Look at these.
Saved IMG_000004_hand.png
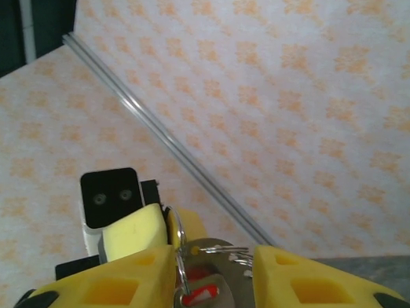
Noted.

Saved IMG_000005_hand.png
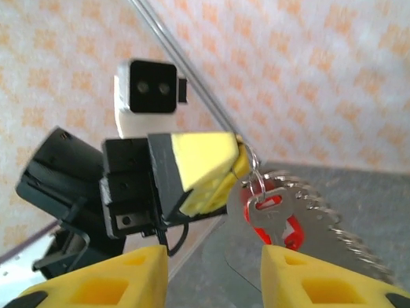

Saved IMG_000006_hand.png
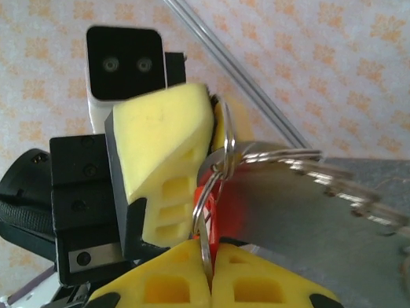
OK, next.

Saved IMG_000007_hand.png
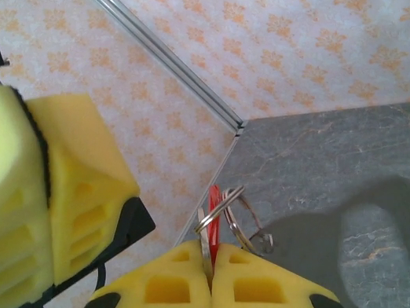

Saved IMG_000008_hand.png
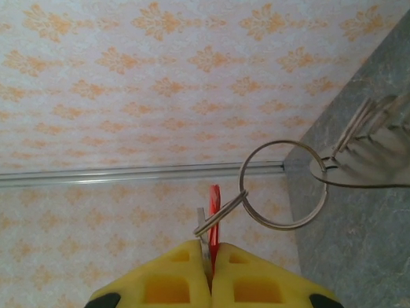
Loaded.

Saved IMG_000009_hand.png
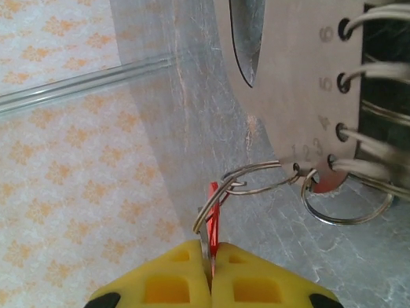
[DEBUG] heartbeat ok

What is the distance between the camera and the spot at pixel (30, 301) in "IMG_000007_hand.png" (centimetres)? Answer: 9.0
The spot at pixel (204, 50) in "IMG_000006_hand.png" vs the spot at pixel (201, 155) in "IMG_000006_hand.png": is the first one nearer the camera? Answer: no
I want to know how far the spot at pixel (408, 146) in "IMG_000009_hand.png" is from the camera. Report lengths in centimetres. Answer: 6.6
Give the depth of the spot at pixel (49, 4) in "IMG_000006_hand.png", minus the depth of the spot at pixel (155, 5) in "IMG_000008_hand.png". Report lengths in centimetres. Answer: 37.7
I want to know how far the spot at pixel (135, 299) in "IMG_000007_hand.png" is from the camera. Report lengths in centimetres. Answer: 6.3
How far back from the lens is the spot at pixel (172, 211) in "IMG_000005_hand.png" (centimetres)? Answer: 19.1
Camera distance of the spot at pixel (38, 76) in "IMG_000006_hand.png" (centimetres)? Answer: 70.2
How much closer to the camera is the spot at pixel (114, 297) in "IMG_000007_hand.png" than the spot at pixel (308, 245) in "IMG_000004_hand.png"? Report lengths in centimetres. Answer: 79.2
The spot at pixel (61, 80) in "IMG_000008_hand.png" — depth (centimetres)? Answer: 45.1
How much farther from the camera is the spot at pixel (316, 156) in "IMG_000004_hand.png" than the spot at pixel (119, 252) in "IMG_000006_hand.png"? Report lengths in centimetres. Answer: 48.0
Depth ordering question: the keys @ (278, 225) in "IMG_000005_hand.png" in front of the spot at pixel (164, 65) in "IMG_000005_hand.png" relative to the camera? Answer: yes
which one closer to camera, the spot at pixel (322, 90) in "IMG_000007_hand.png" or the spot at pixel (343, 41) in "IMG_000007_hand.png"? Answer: spot at pixel (343, 41) in "IMG_000007_hand.png"
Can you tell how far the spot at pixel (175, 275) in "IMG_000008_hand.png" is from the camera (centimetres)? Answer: 7.2
